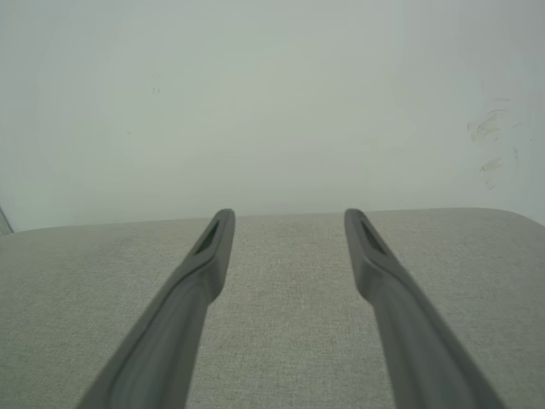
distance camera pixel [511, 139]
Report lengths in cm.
56.6 cm
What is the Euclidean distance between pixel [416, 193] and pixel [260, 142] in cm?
39.7 cm
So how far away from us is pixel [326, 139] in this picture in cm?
63.5 cm
